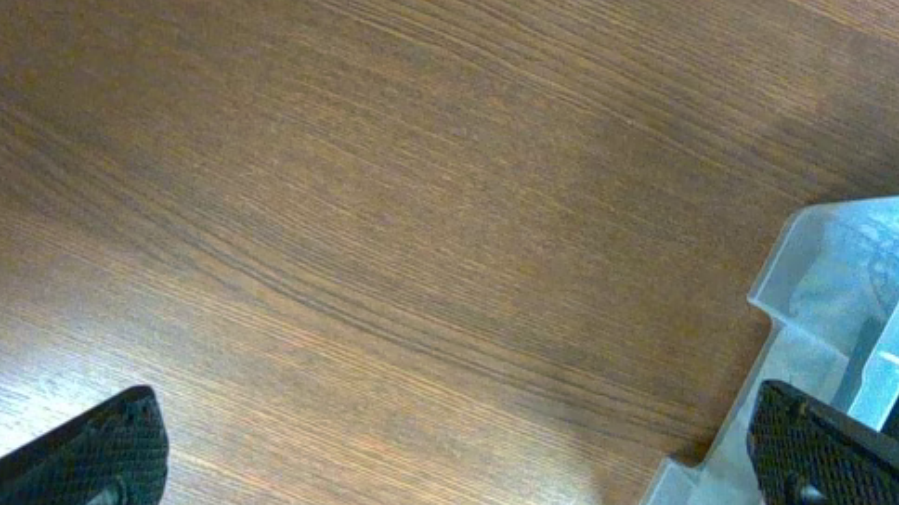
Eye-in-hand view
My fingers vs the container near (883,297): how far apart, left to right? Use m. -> Right by 0.169m
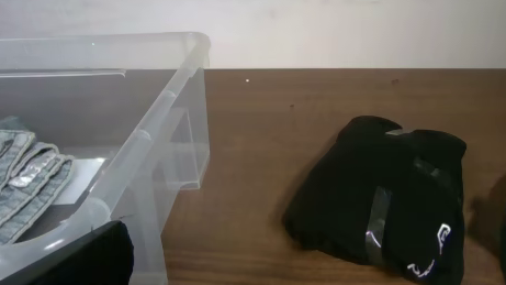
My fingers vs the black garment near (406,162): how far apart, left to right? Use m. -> Right by 0.091m
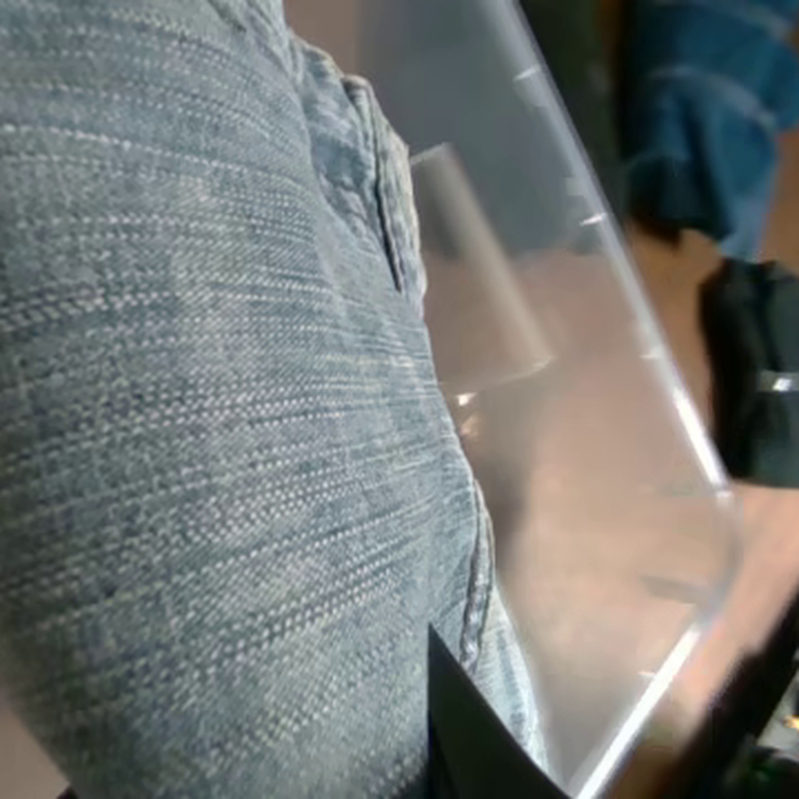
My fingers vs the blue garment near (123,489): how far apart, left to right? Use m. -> Left by 0.016m
